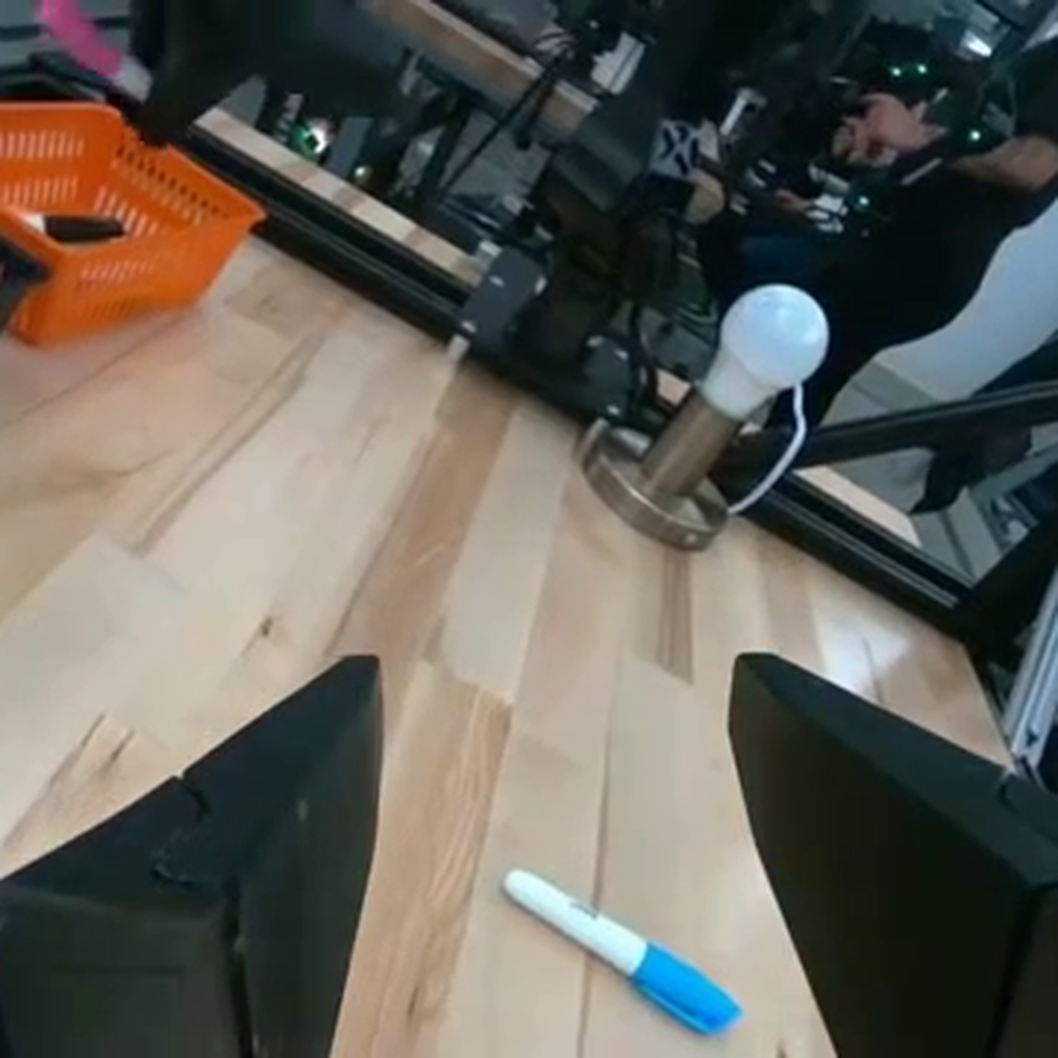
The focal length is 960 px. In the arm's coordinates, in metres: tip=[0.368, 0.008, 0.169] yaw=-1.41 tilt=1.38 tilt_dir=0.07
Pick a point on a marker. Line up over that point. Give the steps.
Marker: at (665, 980)
Where the gripper would land: below the image
Offset right in the image ≈ 0.136 m
Offset up in the image ≈ 0.104 m
Image right, in the arm's axes = (cos(yaw), sin(yaw)) = (cos(-1.41), sin(-1.41)) = (0.160, -0.987)
Image up, in the arm's axes = (-sin(yaw), cos(yaw)) = (0.987, 0.160)
Move = offset right · image right + offset up · image up = 0.136 · (0.160, -0.987) + 0.104 · (0.987, 0.160) = (0.124, -0.118) m
Goal = tip + move = (0.368, 0.008) + (0.124, -0.118) = (0.492, -0.110) m
Distance to move = √(0.124² + (-0.118)²) = 0.171 m
Lined up before the move (within 0.02 m)? 0.171 ≥ 0.02, so no
